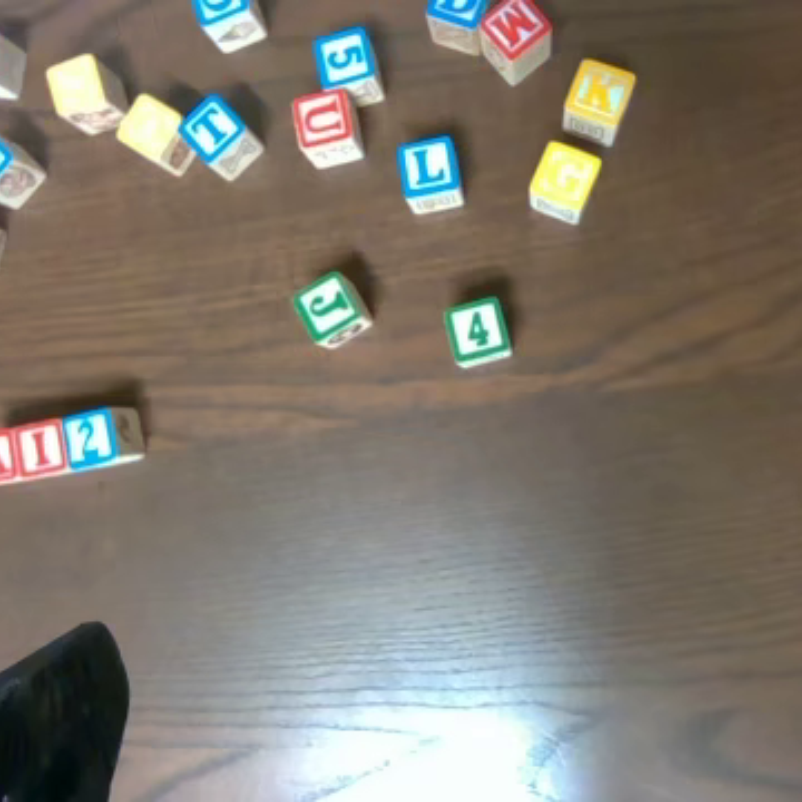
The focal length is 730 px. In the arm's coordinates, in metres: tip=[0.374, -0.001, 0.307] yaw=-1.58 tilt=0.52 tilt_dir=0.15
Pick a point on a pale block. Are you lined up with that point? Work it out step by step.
Pale block: pixel (87, 90)
Spot straight below the gripper: (520, 509)
Gap right in the picture ~ -0.244 m
Gap up in the picture ~ 0.238 m
Picture right, in the arm's axes = (cos(yaw), sin(yaw)) = (cos(-1.58), sin(-1.58)) = (-0.009, -1.000)
Picture up, in the arm's axes = (-sin(yaw), cos(yaw)) = (1.000, -0.009)
Move = gap right * picture right + gap up * picture up = -0.244 * (-0.009, -1.000) + 0.238 * (1.000, -0.009) = (0.240, 0.242) m
Target = tip + move = (0.374, -0.001) + (0.240, 0.242) = (0.614, 0.241) m
Distance to move = sqrt(0.240**2 + 0.242**2) = 0.341 m
Lined up (within 0.02 m)? 0.341 >= 0.02, so no
